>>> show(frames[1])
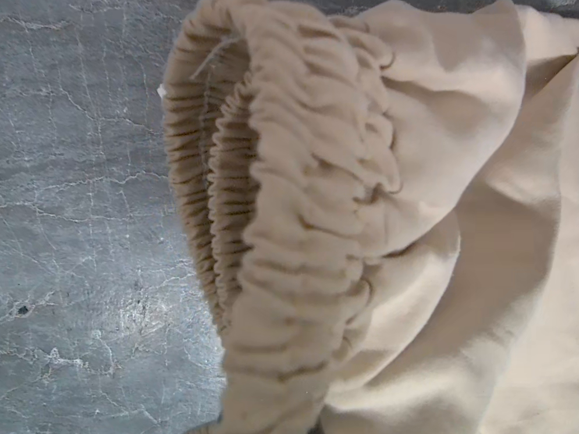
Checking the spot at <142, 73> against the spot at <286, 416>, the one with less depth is the spot at <286, 416>.
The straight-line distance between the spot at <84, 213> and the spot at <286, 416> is 17.0 cm.
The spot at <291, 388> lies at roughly 7.1 cm from the camera.
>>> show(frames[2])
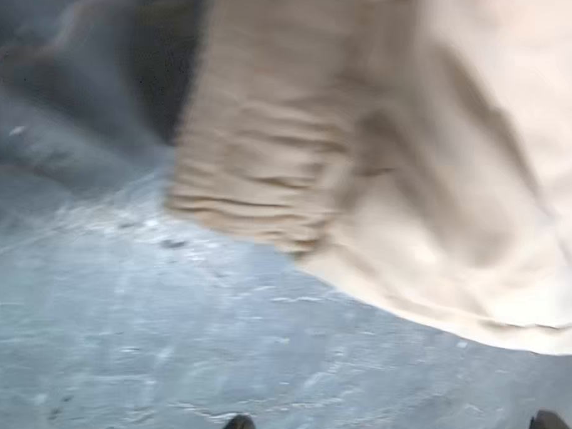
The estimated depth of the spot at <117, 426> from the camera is 16.0 cm.
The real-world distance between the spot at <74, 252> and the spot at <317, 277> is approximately 8.0 cm.
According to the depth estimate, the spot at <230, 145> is 12.4 cm from the camera.
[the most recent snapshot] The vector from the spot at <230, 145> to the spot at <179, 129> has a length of 1.4 cm.
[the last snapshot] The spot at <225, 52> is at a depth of 11.0 cm.
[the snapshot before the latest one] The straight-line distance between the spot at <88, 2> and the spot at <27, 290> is 14.3 cm.
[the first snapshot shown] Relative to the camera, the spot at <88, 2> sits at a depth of 17.2 cm.
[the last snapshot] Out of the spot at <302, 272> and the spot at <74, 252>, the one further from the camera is the spot at <302, 272>.
